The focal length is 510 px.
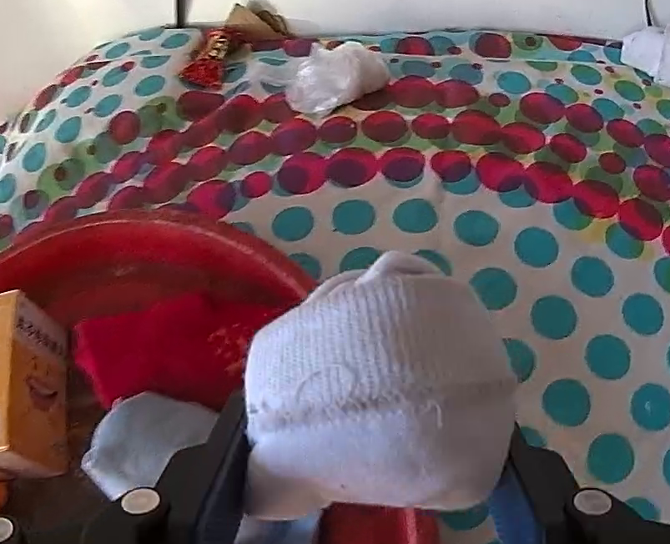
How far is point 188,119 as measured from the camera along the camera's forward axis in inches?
13.70

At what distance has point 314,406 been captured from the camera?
0.09m

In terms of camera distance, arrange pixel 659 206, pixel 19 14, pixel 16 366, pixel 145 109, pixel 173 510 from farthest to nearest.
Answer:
pixel 19 14
pixel 145 109
pixel 659 206
pixel 16 366
pixel 173 510

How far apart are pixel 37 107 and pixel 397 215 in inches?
12.92

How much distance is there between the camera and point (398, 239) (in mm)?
274

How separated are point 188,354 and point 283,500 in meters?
0.13

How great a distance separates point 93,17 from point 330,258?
0.34 m

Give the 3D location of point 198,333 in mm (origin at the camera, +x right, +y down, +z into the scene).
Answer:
(-60, 27, 219)

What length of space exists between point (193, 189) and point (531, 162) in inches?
8.37

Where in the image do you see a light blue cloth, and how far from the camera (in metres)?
[141,440], 0.179 metres

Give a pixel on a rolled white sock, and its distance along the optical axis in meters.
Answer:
(375, 382), 0.082 meters

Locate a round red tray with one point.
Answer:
[174, 240]

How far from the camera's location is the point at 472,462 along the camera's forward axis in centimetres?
8.2

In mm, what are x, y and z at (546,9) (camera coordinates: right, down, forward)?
(160, -203, 333)

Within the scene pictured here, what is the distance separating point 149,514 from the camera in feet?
0.23

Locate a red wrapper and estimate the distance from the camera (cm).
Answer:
[212,57], 36.1 cm

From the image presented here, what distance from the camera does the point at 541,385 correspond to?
22.2cm

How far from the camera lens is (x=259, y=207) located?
11.88 inches

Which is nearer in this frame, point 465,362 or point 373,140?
point 465,362

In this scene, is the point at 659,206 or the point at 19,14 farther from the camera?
the point at 19,14

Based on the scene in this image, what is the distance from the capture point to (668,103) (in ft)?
0.99
